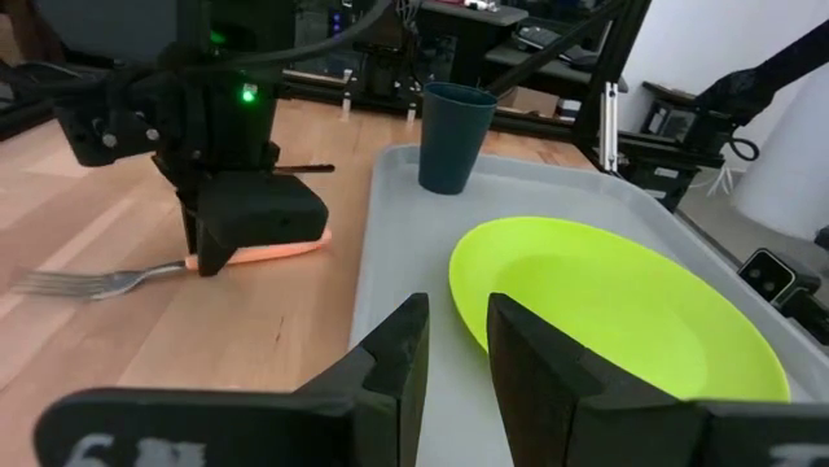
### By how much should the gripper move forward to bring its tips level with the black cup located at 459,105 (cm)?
34.0 centimetres

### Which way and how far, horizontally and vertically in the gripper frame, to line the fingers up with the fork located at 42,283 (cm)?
Left: 25.7 centimetres; down: 6.5 centimetres

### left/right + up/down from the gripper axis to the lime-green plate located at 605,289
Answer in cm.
Right: 15.8 centimetres; down: 11.7 centimetres

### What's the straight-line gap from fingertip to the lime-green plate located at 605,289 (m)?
0.312 metres

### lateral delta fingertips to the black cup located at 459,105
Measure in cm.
Right: 2.9 centimetres

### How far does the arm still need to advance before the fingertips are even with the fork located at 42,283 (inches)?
5.8 inches

